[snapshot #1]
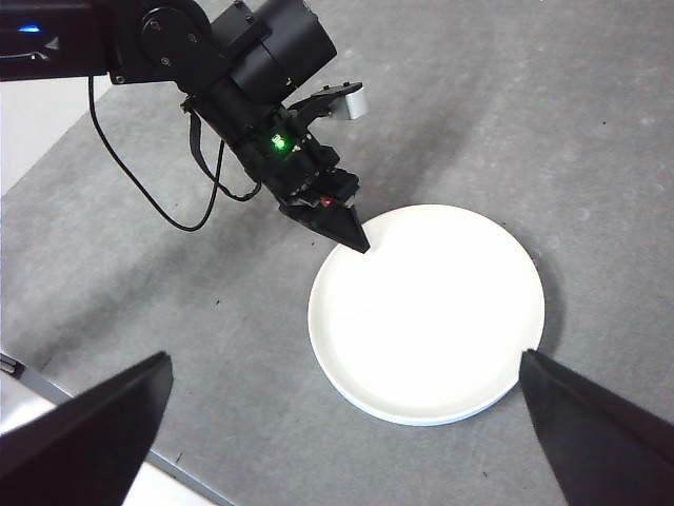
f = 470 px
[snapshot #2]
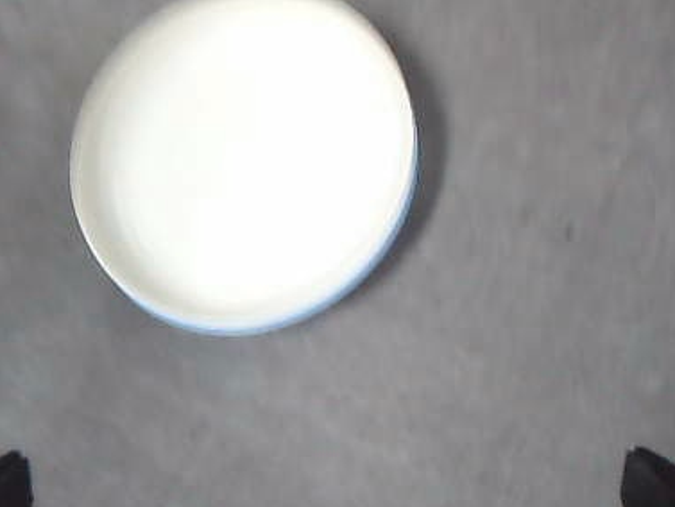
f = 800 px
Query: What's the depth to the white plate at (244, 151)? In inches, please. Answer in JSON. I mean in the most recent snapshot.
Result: {"result_in": 19}
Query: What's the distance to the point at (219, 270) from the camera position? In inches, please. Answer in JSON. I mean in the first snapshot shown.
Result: {"result_in": 21}
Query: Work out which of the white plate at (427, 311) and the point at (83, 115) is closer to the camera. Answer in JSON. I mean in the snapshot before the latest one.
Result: {"result": "white plate at (427, 311)"}
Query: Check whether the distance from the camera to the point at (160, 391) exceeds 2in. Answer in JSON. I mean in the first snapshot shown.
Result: {"result": true}
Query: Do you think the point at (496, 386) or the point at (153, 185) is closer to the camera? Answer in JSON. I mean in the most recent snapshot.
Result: {"result": "point at (496, 386)"}
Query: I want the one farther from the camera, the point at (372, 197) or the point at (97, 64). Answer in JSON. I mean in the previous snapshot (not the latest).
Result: {"result": "point at (372, 197)"}
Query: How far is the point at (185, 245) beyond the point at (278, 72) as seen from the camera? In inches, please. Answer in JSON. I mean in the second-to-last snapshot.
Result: {"result_in": 9}
